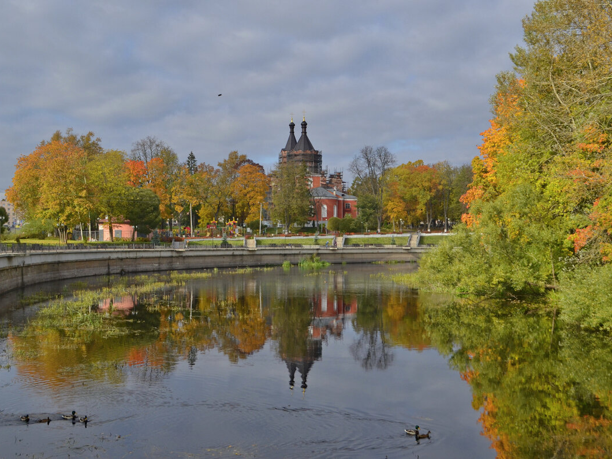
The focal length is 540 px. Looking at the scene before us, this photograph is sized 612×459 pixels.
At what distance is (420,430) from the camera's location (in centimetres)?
1212

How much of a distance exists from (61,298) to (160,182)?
134ft

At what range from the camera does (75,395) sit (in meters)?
14.0

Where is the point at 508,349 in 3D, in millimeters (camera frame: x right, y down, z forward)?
(7282, 4324, 19400)

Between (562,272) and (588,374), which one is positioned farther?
(562,272)

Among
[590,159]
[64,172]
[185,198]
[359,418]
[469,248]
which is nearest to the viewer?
[359,418]

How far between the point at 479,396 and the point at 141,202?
5237 cm

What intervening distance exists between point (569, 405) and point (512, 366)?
3704mm

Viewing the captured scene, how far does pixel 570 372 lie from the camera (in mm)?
16299

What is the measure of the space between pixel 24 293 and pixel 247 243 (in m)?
33.8

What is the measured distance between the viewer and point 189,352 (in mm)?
19243

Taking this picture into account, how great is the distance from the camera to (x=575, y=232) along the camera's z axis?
25.1 metres

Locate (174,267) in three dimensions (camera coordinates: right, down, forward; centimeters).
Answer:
(-1303, 373, 5378)

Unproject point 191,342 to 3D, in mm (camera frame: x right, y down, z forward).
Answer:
(-4406, 4352, 20840)

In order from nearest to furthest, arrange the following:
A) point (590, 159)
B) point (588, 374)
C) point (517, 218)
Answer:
point (588, 374)
point (590, 159)
point (517, 218)

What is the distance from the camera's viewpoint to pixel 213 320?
2593 cm

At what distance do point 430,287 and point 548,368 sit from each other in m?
19.2

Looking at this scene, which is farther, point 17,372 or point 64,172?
point 64,172

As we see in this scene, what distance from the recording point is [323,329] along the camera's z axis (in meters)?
24.3

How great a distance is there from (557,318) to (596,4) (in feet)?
43.4

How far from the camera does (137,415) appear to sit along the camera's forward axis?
12906 mm

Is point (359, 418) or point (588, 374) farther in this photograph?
point (588, 374)

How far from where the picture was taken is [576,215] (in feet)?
71.5
